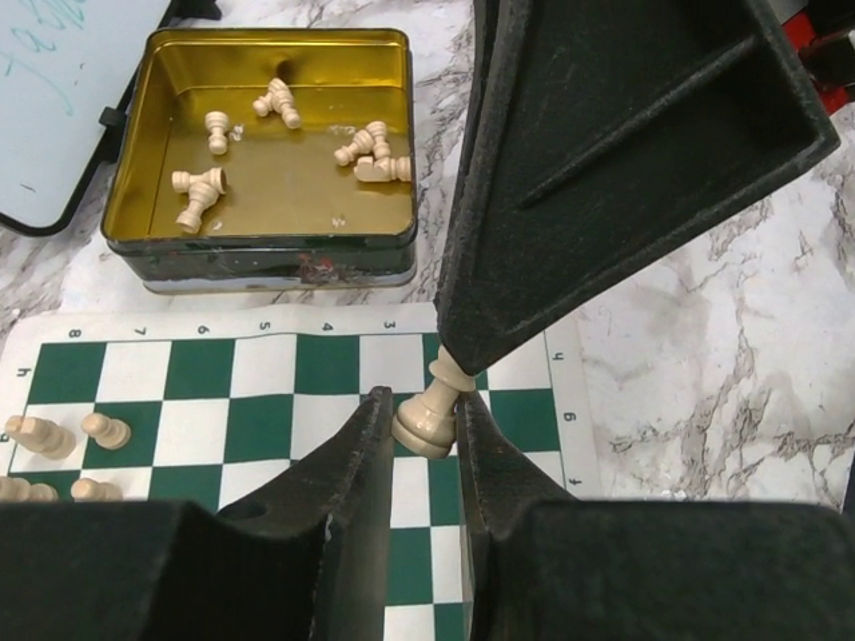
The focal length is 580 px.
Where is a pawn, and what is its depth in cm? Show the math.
Pixel: (214, 119)
Endpoints: (216, 111), (216, 154)
Span in the image = 154 − 111 = 43 px
True span ≈ 3.0 cm
Depth = focal length × true span ÷ span in the image = 580 × 3.0 ÷ 43 = 40.5 cm
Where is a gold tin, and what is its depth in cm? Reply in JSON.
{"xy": [262, 246], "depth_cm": 31.5}
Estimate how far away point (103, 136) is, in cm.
37.0
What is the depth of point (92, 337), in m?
0.34
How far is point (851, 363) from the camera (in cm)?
35.8
